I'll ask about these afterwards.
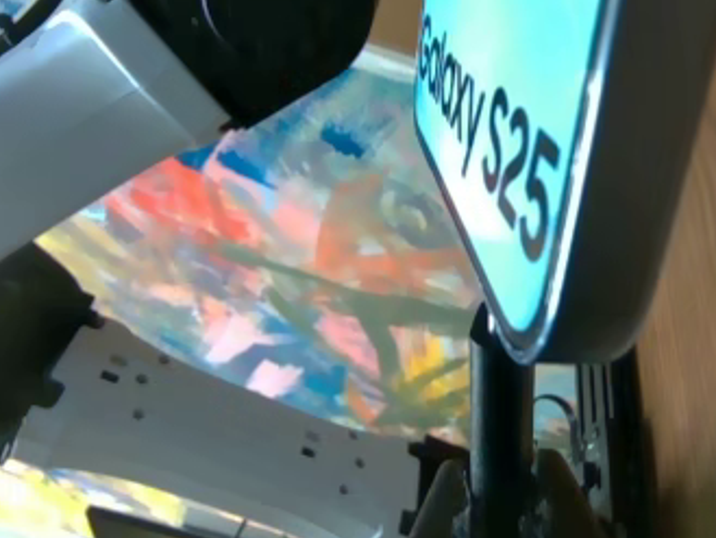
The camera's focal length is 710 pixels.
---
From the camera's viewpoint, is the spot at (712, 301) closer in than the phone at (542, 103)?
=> no
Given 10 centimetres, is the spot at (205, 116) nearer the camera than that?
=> no
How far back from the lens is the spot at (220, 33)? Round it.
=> about 20 centimetres
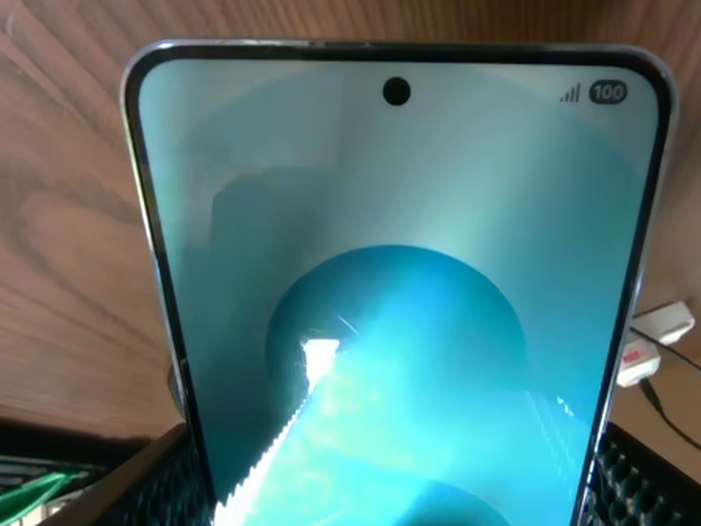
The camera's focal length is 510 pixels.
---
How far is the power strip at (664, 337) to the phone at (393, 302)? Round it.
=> about 57 centimetres
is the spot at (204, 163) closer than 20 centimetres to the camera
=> yes
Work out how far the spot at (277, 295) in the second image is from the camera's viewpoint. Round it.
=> about 8 centimetres
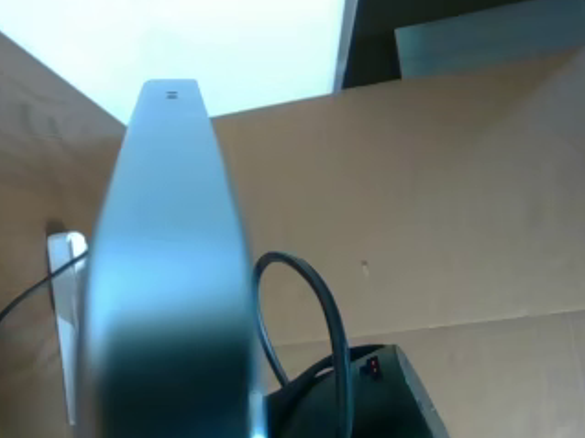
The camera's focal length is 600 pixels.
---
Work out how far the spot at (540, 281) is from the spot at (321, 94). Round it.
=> about 47 centimetres
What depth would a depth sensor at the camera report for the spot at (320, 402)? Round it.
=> about 27 centimetres
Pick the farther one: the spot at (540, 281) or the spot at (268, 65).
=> the spot at (540, 281)
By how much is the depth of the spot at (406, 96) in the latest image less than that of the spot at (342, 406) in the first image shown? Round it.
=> 36 centimetres
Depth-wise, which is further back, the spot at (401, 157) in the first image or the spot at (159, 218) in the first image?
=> the spot at (159, 218) in the first image
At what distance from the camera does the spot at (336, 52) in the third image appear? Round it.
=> about 90 centimetres
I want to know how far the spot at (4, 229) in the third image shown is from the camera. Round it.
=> about 53 centimetres
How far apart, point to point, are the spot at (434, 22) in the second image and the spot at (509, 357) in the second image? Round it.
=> about 13 centimetres
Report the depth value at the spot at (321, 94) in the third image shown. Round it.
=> about 108 centimetres
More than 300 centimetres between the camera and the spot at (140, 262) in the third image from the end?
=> no
